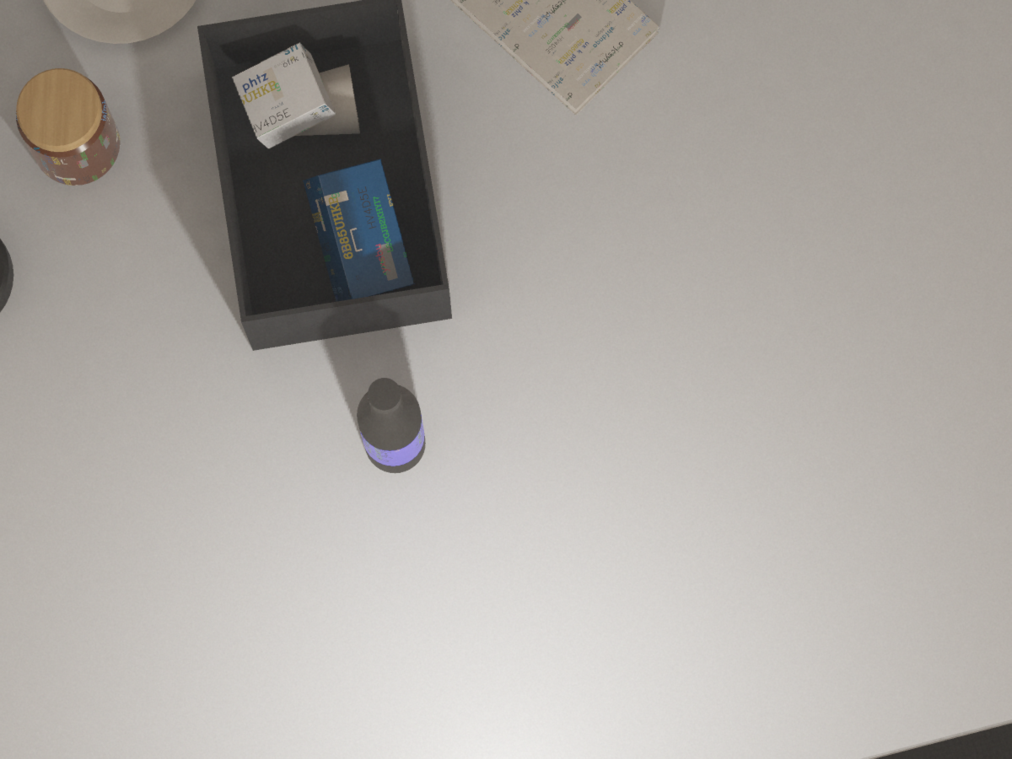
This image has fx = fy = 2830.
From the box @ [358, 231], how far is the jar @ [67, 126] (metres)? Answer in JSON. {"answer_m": 0.30}
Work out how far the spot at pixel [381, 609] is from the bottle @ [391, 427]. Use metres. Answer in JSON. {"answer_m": 0.22}
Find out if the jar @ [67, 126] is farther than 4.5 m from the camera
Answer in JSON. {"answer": false}
